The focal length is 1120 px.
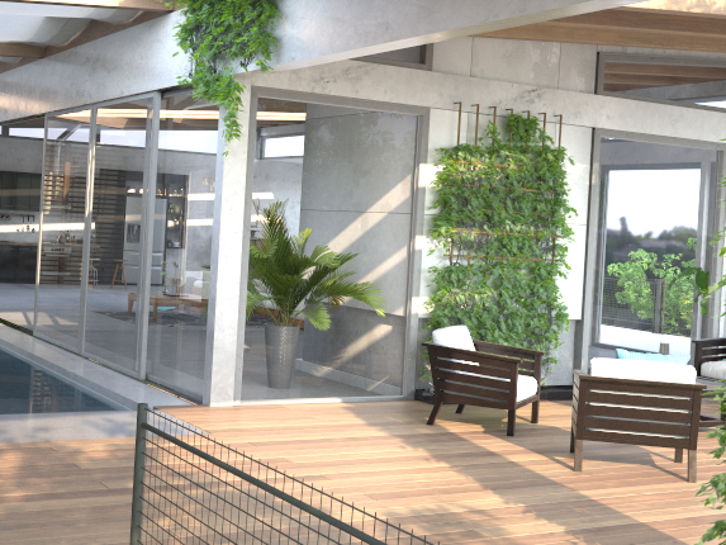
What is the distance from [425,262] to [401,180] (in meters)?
0.79

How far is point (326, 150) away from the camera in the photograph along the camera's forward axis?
31.7 feet

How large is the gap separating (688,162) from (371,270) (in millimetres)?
4076

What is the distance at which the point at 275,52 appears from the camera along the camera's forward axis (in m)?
8.37

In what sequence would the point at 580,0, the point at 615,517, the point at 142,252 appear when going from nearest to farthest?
the point at 580,0 → the point at 615,517 → the point at 142,252

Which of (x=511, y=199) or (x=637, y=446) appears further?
(x=511, y=199)

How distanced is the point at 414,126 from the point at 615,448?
3379mm

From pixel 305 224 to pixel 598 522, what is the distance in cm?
418

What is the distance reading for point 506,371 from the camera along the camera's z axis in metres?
8.73

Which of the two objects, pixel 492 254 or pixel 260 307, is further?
pixel 492 254

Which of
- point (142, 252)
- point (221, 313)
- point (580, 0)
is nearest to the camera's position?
point (580, 0)

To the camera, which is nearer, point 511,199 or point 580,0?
point 580,0

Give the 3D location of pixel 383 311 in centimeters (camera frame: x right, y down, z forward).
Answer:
(18, 34, 1009)

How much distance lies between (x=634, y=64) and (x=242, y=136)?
4.53 m

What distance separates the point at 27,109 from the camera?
559 inches

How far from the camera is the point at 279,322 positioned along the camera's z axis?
953 centimetres

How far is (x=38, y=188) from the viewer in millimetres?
23089

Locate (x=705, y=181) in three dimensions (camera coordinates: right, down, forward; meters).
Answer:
(3.64, -0.97, 12.16)

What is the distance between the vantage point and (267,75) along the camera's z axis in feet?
30.4

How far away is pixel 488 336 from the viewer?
10.4 m

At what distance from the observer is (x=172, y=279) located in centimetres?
1017

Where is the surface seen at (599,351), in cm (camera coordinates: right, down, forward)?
(238, 79, 1150)

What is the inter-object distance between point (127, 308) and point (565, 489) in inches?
210
